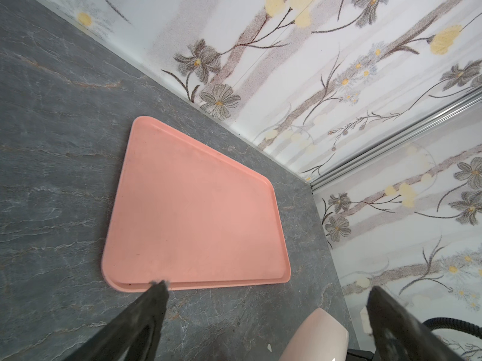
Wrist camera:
I'm about to grab the flat salmon-pink rectangular tray. How wide is it (inches)? 10.6 in
In the actual world, the grey marbled tabletop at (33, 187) is how far from the flat salmon-pink rectangular tray at (190, 203) (inches)? 7.3 in
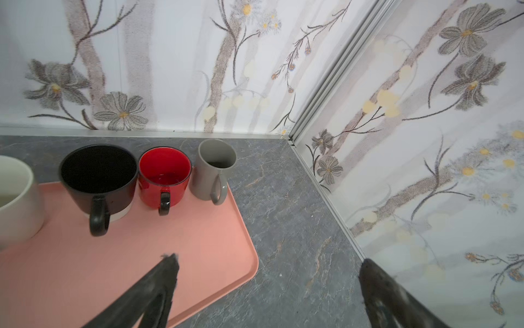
I'm about to grab the upright grey mug at (210, 170). How wide is it (inches)? 2.8 in
In the actual world, the black mug at (97, 175) is how far from the pink tray at (142, 256) (inches)? 5.7 in
